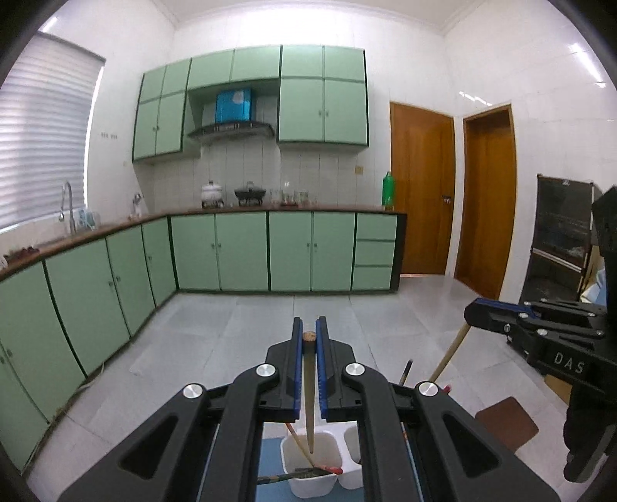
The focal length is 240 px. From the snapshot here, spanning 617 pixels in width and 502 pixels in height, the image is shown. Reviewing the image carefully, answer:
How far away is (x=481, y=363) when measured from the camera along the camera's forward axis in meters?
1.088

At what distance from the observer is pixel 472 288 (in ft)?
7.172

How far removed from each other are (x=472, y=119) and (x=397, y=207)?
1464 mm

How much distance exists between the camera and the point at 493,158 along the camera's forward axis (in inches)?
68.35

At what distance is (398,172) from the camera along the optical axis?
2.271 metres

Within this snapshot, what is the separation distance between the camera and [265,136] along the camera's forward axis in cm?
209.6

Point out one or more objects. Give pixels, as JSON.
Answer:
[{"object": "dark brown chopstick", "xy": [309, 394]}]

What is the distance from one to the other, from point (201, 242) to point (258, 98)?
5.212 ft

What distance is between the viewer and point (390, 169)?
226.9 cm

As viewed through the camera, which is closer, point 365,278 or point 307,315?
point 307,315

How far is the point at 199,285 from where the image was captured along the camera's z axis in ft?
6.761

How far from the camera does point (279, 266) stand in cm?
202.6

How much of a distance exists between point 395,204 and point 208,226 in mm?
1890

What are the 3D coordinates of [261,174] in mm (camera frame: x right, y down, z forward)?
(-474, -898, 2265)

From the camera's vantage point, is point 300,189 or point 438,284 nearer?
point 300,189

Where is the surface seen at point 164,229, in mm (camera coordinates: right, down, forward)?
(-1268, -291, 1798)

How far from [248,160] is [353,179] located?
1101 millimetres

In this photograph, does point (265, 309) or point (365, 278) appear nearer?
point (265, 309)
